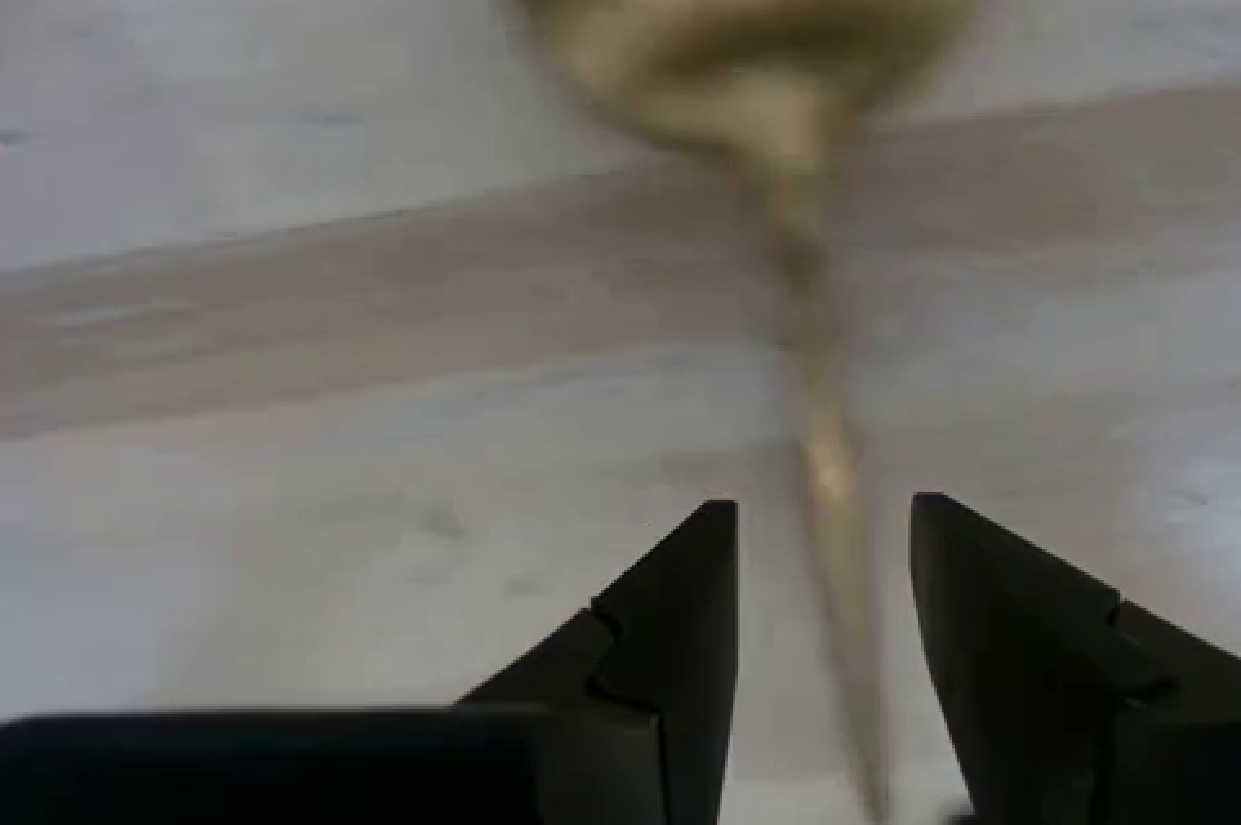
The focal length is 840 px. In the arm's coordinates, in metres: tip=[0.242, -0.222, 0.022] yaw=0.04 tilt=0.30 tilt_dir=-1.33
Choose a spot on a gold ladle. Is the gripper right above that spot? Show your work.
Gold ladle: at (739, 24)
Going straight down, the gripper lands at: (788, 364)
Offset right in the image ≈ -0.008 m
Offset up in the image ≈ 0.054 m
Image right, in the arm's axes = (cos(yaw), sin(yaw)) = (cos(0.04), sin(0.04)) = (0.999, 0.040)
Image up, in the arm's axes = (-sin(yaw), cos(yaw)) = (-0.040, 0.999)
Move = offset right · image right + offset up · image up = -0.008 · (0.999, 0.040) + 0.054 · (-0.040, 0.999) = (-0.010, 0.054) m
New position = tip + move = (0.242, -0.222) + (-0.010, 0.054) = (0.232, -0.168) m
Distance to move = √((-0.010)² + 0.054²) = 0.055 m
Lined up (within 0.02 m)? 0.055 ≥ 0.02, so no
